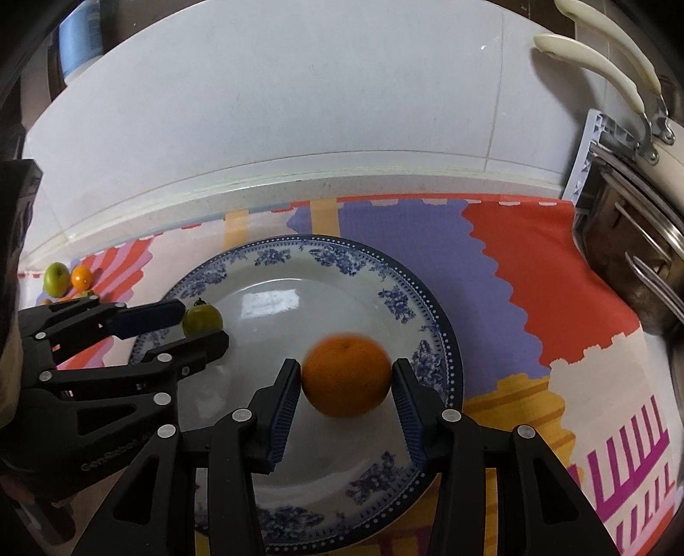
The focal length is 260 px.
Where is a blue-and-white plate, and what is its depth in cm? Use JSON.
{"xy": [299, 273], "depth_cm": 19.1}
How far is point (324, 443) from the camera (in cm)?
11.6
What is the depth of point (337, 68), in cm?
15.7
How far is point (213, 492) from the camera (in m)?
0.04
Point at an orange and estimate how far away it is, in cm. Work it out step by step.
Position in the image: (346, 376)
Edge pixels: (301, 375), (391, 375)
Span in the image = 391 - 301 = 90 px
Actual span ≈ 3.7 cm
Depth = focal length × actual span / span in the image = 260 × 3.7 / 90 = 10.7 cm
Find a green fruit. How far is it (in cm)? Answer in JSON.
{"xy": [202, 318], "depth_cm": 14.6}
